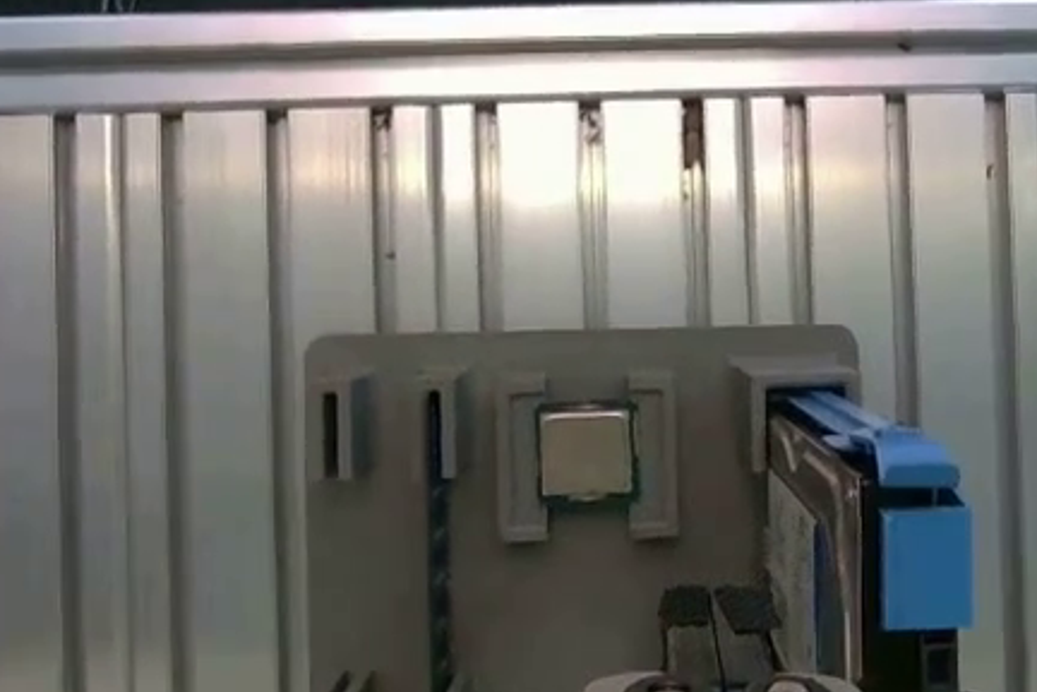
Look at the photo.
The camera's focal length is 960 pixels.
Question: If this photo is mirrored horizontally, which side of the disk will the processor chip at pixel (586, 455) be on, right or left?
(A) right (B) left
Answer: A

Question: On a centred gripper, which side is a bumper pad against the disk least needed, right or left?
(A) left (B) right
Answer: A

